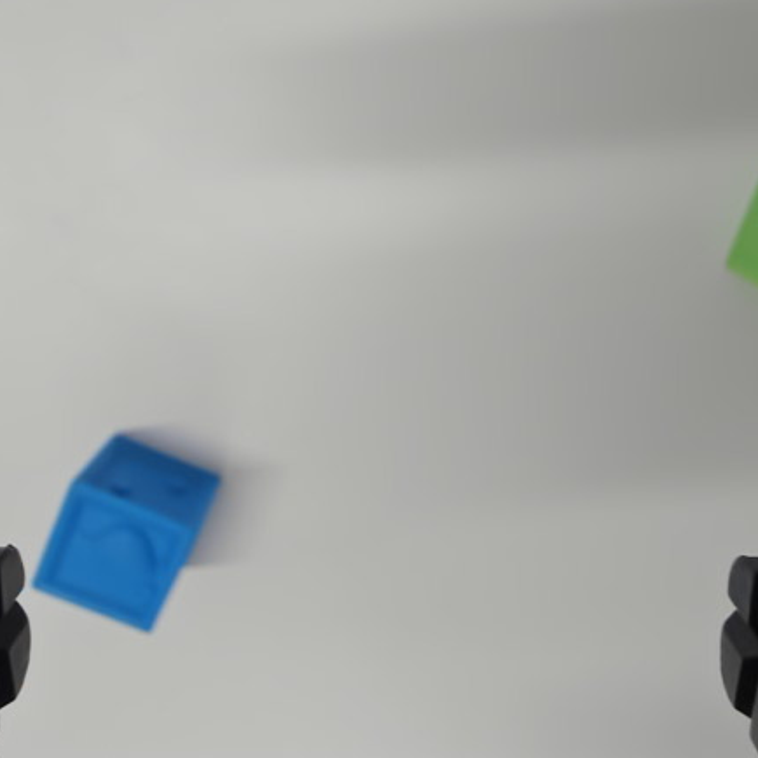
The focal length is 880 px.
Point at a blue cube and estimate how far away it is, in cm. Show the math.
Position in the image: (133, 512)
Edge pixels: (93, 611), (158, 452)
Span in pixels = √((158 − 93)² + (611 − 452)²) = 172 px
True span ≈ 7.3 cm
Distance = focal length × true span / span in pixels = 880 × 7.3 / 172 = 37.3 cm
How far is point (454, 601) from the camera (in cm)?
43.0
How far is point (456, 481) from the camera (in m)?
0.412
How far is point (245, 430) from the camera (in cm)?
40.8
